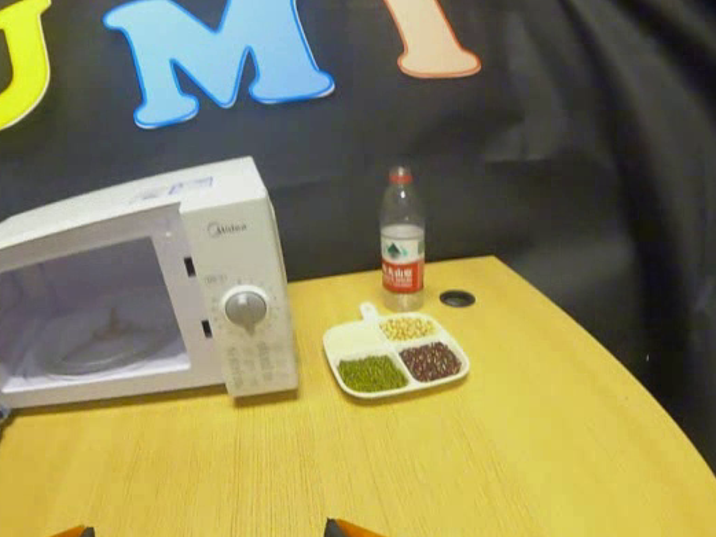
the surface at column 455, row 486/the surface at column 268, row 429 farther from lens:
surface at column 268, row 429
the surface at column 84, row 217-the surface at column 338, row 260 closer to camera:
surface at column 84, row 217
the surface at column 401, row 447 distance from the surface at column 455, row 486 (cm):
7.4
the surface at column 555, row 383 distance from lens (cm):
47.8
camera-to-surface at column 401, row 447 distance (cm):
39.4
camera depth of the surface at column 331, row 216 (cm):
78.2
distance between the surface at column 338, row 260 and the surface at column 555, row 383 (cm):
46.2
